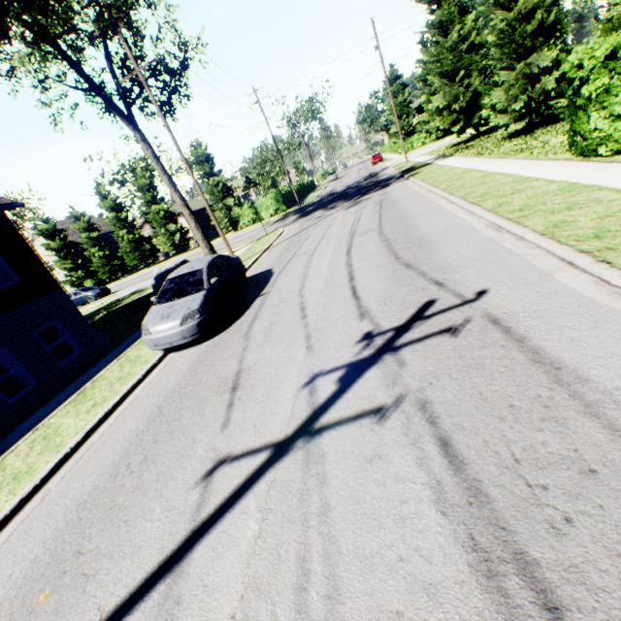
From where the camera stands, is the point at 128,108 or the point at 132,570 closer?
the point at 132,570

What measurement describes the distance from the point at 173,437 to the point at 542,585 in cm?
461

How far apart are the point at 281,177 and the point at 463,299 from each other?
216 ft

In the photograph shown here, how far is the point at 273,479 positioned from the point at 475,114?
2979cm

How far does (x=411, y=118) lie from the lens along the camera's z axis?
49062mm

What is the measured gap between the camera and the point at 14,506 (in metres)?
4.67

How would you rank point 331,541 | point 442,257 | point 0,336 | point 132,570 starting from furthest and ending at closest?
point 0,336 > point 442,257 > point 132,570 > point 331,541

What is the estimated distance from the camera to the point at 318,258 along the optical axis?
11.1 m

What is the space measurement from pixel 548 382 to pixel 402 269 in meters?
4.48

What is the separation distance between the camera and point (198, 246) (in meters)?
42.6

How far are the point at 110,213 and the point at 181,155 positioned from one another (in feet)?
109

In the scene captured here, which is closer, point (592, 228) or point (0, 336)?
point (592, 228)

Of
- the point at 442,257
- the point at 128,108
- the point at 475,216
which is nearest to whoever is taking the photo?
the point at 442,257

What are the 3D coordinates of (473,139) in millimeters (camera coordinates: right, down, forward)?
(14018, -14772, 26781)

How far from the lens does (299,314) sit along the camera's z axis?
720 cm

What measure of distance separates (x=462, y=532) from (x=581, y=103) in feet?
37.3

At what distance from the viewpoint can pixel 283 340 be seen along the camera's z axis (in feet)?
20.8

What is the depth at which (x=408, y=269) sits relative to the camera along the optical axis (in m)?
7.09

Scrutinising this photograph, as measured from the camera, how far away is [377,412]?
11.9 feet

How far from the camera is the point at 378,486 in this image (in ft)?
9.27

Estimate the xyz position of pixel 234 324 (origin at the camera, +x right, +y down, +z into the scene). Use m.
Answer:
(-2.06, 0.38, 8.39)

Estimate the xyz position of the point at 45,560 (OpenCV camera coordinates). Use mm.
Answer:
(-3100, 2919, 3627)

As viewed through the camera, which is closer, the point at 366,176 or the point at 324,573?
the point at 324,573
